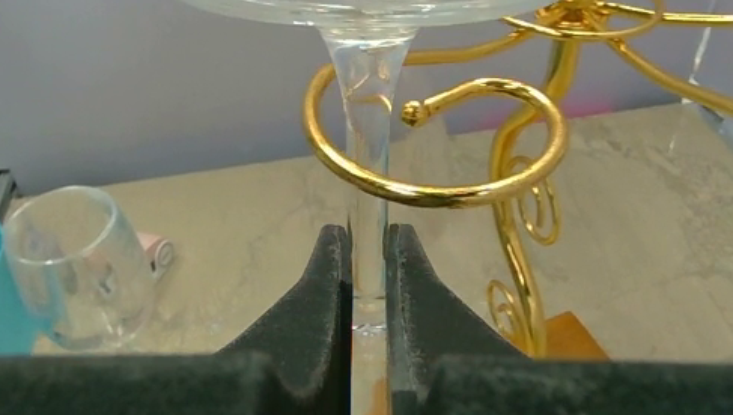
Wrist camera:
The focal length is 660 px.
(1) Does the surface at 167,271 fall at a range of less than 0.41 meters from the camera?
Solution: No
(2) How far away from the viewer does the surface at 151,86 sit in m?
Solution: It's 0.620 meters away.
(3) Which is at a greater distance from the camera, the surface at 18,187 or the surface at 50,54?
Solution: It would be the surface at 18,187.
